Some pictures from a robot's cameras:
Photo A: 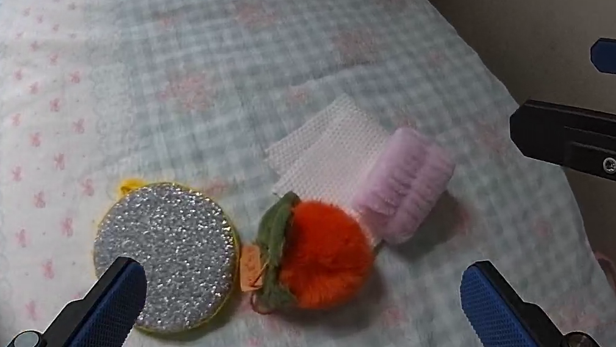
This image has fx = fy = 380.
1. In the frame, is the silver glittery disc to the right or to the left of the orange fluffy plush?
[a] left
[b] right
a
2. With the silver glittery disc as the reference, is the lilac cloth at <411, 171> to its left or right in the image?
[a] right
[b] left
a
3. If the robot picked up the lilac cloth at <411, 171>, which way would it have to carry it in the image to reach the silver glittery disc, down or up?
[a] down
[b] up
a
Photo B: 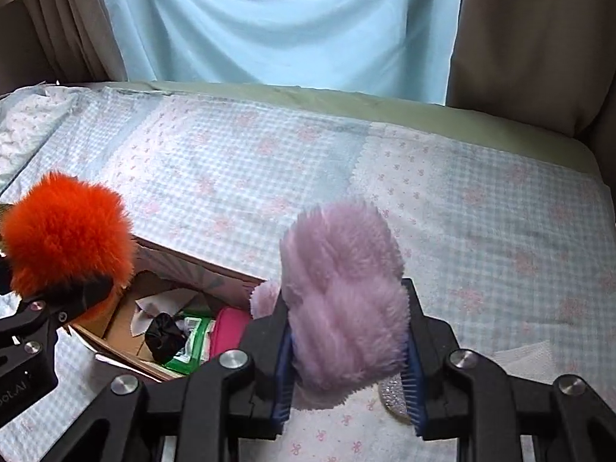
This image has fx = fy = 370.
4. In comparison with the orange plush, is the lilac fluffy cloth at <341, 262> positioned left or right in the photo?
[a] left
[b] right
b
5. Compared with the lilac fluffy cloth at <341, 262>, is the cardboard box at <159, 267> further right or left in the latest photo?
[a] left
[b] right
a
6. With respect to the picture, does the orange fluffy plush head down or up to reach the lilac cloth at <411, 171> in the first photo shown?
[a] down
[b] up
b
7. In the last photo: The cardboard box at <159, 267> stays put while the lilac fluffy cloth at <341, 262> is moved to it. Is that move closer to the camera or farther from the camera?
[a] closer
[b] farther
b
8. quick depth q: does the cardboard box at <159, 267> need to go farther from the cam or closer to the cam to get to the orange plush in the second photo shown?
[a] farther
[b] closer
b
